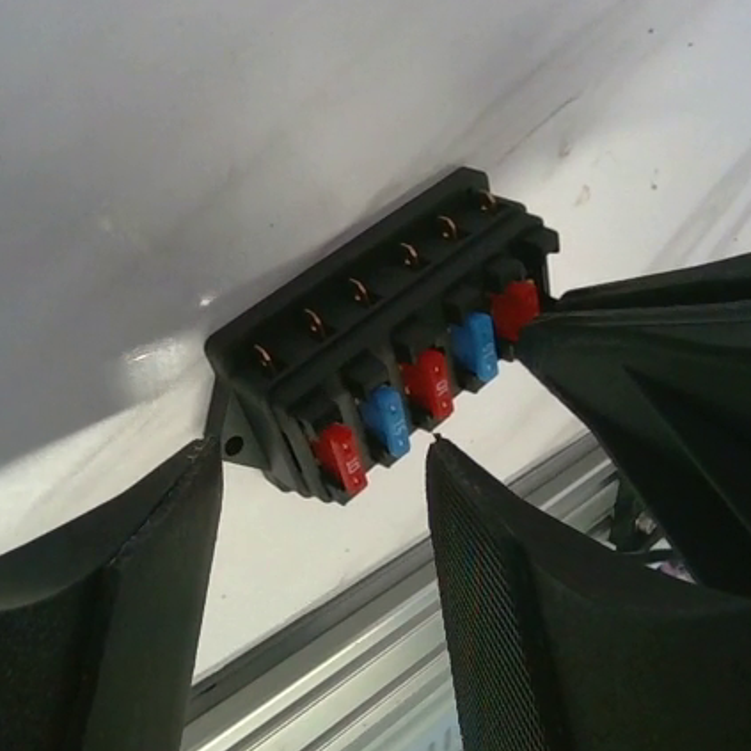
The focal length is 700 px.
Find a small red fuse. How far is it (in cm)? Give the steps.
Pixel: (519, 304)
Edge pixels: (515, 283), (515, 339)
Size in the image = 339 - 283 = 56 px
Physical size ≈ 1.5 cm
Distance = focal length * physical size / size in the image = 700 * 1.5 / 56 = 18.8 cm
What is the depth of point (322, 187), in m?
0.17
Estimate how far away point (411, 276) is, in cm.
17.0
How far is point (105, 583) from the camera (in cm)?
7.5
